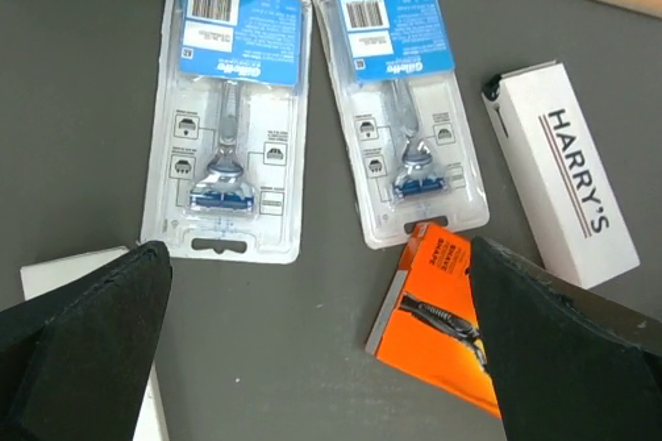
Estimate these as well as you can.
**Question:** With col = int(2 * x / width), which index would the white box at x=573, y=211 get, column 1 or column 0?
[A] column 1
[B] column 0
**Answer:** A

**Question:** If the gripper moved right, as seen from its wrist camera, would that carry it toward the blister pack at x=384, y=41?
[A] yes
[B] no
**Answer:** A

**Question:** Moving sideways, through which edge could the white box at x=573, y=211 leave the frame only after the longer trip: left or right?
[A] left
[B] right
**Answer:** A

